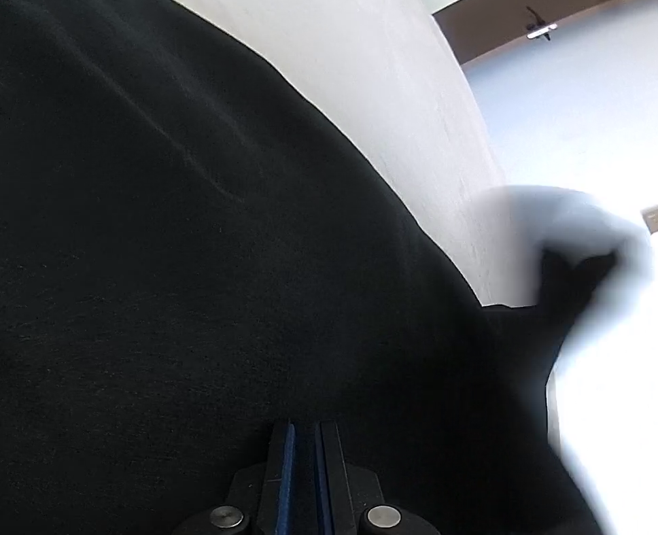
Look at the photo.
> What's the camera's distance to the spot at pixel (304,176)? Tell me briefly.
Depth: 167 mm.
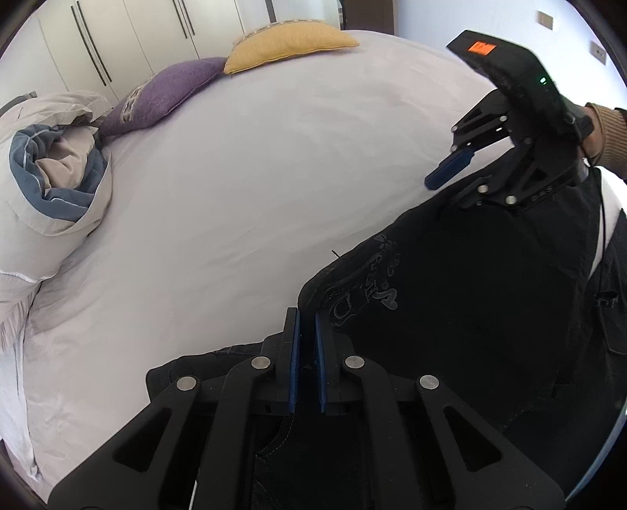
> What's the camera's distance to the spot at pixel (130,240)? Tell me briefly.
Depth: 352 mm.
